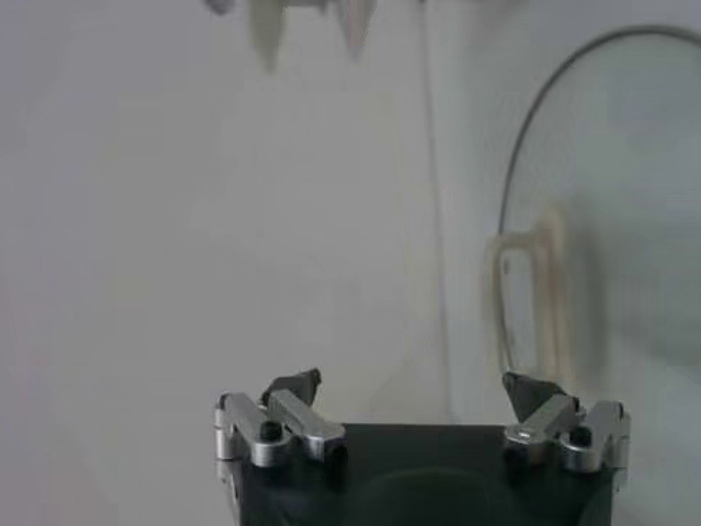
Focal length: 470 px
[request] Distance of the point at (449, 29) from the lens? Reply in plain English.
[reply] I'd say 0.497 metres.
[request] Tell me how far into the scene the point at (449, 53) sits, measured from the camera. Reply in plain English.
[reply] The depth is 0.504 metres.
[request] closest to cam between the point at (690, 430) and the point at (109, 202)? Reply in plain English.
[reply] The point at (690, 430), I think.
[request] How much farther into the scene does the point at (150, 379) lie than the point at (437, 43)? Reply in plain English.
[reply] The point at (150, 379) is 0.082 metres farther back.
